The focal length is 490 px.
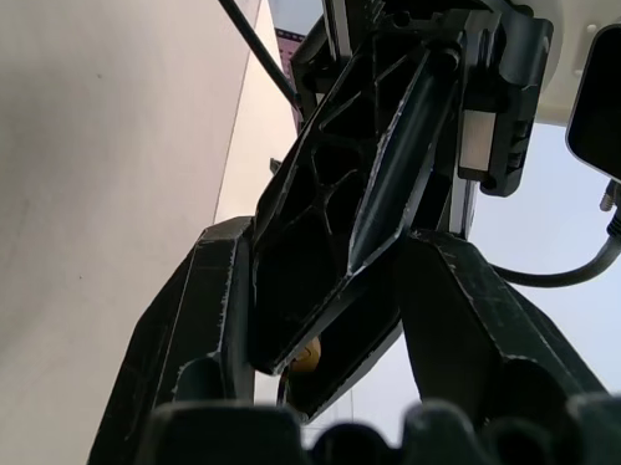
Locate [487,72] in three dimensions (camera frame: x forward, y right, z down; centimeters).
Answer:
(11.4, 4.1, -3.7)

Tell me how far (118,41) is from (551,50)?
23.3 cm

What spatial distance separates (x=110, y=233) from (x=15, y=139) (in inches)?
3.08

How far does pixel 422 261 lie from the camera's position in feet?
0.290

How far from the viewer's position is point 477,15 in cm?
11.0

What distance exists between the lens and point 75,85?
0.233 metres

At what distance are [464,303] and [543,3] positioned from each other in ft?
0.300

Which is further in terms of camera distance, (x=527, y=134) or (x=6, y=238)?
(x=6, y=238)

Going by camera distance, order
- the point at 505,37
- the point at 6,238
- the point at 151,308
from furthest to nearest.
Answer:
1. the point at 6,238
2. the point at 505,37
3. the point at 151,308

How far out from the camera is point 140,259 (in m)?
0.293

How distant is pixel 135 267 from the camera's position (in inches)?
11.34

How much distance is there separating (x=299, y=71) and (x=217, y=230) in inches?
2.09

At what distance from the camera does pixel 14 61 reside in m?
0.192

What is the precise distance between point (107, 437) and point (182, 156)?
31.0 centimetres

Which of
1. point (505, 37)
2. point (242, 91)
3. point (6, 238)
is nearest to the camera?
point (505, 37)

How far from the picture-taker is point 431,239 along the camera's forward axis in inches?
3.54

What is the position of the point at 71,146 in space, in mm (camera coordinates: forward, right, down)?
(231, -115, -42)

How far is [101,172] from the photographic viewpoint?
9.99 inches

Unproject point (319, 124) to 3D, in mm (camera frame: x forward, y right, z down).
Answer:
(95, 2, -21)

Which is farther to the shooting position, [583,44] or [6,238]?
[6,238]

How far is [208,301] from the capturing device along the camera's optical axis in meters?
0.070

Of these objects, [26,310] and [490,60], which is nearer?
[490,60]

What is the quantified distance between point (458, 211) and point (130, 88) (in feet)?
0.749
